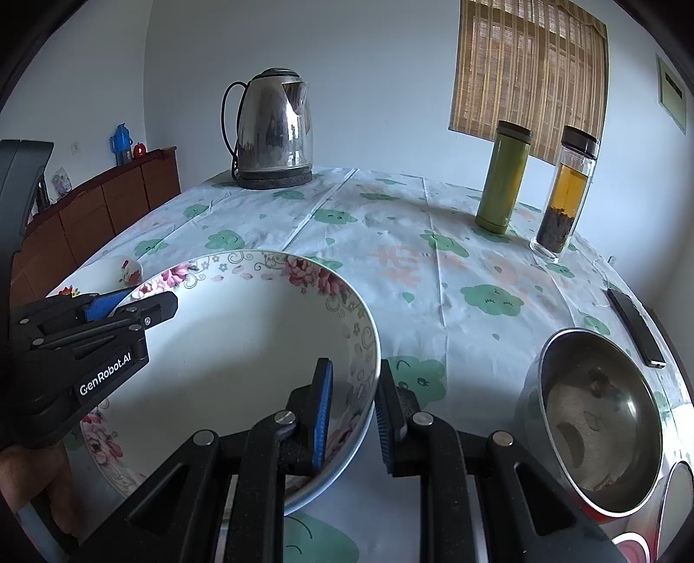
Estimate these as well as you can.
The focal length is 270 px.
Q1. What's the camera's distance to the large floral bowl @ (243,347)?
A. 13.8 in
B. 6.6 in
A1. B. 6.6 in

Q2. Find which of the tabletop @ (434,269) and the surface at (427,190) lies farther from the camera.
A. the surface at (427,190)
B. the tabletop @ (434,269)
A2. A. the surface at (427,190)

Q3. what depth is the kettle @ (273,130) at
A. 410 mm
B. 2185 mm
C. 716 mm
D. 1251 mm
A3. A. 410 mm

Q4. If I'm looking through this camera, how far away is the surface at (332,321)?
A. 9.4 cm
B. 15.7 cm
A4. B. 15.7 cm

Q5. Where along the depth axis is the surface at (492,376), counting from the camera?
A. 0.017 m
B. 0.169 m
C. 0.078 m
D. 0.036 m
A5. B. 0.169 m

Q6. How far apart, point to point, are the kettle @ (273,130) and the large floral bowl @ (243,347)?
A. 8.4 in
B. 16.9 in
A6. B. 16.9 in

